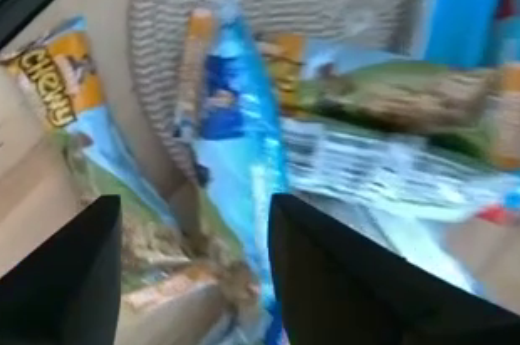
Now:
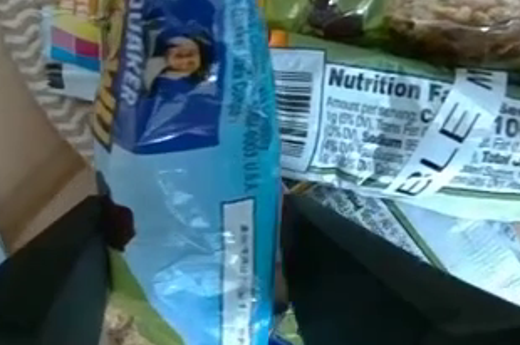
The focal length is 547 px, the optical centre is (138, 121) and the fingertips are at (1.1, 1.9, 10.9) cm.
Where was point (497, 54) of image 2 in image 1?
[416, 127]
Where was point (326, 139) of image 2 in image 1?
[323, 170]
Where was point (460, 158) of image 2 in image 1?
[394, 182]
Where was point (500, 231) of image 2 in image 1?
[426, 226]
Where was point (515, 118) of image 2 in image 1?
[423, 162]
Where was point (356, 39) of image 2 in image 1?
[342, 117]
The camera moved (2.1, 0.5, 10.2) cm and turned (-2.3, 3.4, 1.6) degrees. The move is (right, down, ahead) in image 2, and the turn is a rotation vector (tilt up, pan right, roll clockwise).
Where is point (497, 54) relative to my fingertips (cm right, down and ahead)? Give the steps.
Match in image 1: (416, 127)
Lens distortion: small
Corrected for the turn = (416, 127) rotated by (2.3, -3.4, -1.6) degrees = (376, 98)
Shift in x = 376 - 497 = -121 px
Pixels from centre = 376 - 138 = 238 px
Depth = (focal length × move right - pixels from centre × move ahead) / shift = (547 × 2.1 - 238 × 10.2) / (-121) = (1148.7 - 2427.6) / (-121) = -1278.9 / (-121) = 10.6 cm
Right of the camera = (x - centre x) × depth / focal length = (497 - 138) × 10.6 / 547 = 7.0 cm
Down from the camera = (y - centre y) × depth / focal length = (54 - 121) × 10.6 / 547 = -1.3 cm
From the fingertips = (right, down, depth) - fingertips = (7.0, -1.3, 10.6) - (1.1, 1.9, 10.9) = (5.9, -3.2, -0.3) cm
Is that point where the fingertips would close? no
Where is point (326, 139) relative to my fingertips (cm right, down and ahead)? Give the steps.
Match in image 1: (323, 170)
Lens distortion: small
Corrected for the turn = (323, 170) rotated by (2.3, -3.4, -1.6) degrees = (288, 143)
Shift in x = 288 - 326 = -38 px
Pixels from centre = 288 - 138 = 150 px
Depth = (focal length × move right - pixels from centre × move ahead) / shift = (547 × 2.1 - 150 × 10.2) / (-38) = (1148.7 - 1530) / (-38) = -381.3 / (-38) = 10.0 cm
Right of the camera = (x - centre x) × depth / focal length = (326 - 138) × 10.0 / 547 = 3.4 cm
Down from the camera = (y - centre y) × depth / focal length = (139 - 121) × 10.0 / 547 = 0.3 cm
From the fingertips = (right, down, depth) - fingertips = (3.4, 0.3, 10.0) - (1.1, 1.9, 10.9) = (2.3, -1.6, -0.9) cm
Is that point where the fingertips would close? maybe
